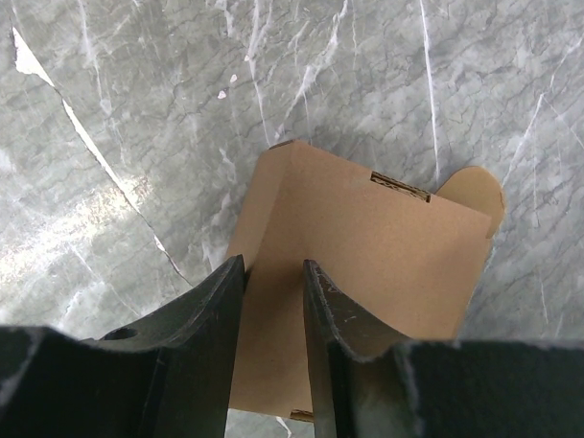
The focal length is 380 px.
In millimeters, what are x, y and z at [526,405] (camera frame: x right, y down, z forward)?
(19, 15, 30)

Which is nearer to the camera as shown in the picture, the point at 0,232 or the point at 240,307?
the point at 240,307

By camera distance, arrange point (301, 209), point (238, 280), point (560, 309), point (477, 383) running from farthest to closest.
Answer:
point (560, 309)
point (301, 209)
point (238, 280)
point (477, 383)

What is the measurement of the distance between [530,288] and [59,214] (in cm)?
29.6

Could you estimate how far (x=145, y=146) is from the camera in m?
0.19

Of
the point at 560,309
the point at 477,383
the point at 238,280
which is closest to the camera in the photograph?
the point at 477,383

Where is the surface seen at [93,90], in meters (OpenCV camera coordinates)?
(-0.097, -0.063, 0.181)

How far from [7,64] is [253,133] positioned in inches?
4.67

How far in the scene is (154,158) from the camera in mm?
191

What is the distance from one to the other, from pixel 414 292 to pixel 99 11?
198 millimetres

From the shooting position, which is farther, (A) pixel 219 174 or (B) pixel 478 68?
(B) pixel 478 68

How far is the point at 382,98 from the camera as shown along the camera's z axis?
0.721ft

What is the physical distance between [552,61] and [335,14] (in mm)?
154

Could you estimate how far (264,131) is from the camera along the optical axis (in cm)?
20.4

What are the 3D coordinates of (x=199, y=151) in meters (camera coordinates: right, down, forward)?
(-0.048, -0.035, 0.197)

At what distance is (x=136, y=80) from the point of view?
7.32 inches

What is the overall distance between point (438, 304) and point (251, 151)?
120mm

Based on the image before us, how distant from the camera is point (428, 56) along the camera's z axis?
0.23 metres

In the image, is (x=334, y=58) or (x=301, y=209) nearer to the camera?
(x=301, y=209)

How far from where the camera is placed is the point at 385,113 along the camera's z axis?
0.22 m

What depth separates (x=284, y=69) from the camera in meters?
0.20

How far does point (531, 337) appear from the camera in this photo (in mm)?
265

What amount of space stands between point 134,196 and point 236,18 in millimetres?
107
